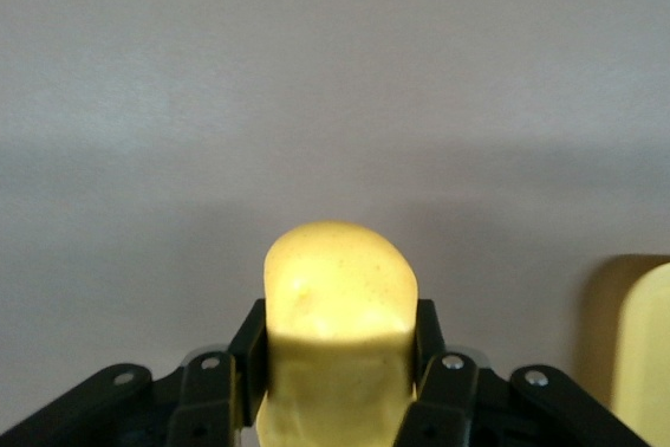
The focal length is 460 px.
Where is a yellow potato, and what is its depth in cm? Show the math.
Location: (339, 284)
Endpoints: (268, 333), (412, 340)
Size in the image = sqrt((412 - 268)**2 + (340 - 333)**2) = 144 px
True size ~ 4.2 cm
Distance = focal length * true size / size in the image = 460 * 4.2 / 144 = 13.4 cm
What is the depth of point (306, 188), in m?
0.28
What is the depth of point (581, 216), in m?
0.28
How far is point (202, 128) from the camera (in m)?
0.27
